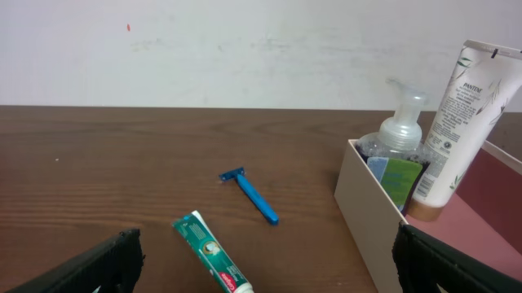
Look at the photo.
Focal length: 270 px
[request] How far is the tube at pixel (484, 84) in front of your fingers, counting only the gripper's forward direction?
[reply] 0.184 m
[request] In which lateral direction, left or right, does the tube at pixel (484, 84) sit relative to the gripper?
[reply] right
